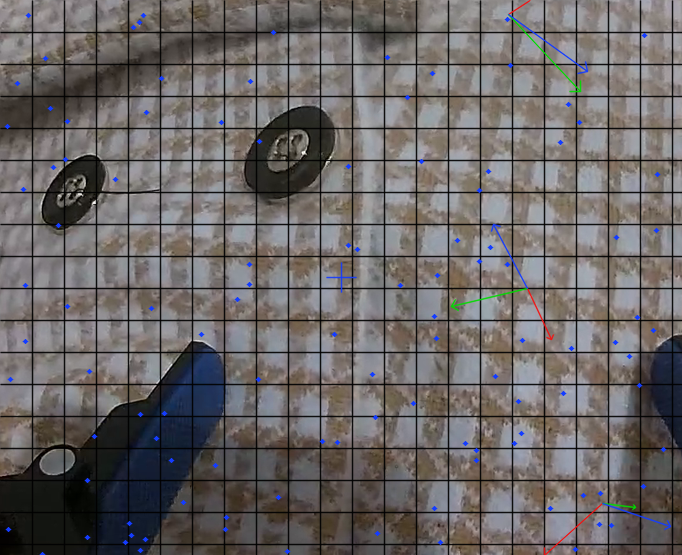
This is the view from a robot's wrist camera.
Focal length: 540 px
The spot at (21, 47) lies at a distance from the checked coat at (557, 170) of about 7.4 in.
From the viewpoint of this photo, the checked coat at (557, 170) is 4.8 in away.
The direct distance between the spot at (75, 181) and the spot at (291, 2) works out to 3.5 in.
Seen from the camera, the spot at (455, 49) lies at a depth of 5.6 in.
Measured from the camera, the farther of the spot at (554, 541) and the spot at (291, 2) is the spot at (291, 2).
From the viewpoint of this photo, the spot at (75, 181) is 6.2 in away.
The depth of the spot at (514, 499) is 3.5 in.
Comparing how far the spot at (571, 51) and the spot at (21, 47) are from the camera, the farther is the spot at (21, 47).
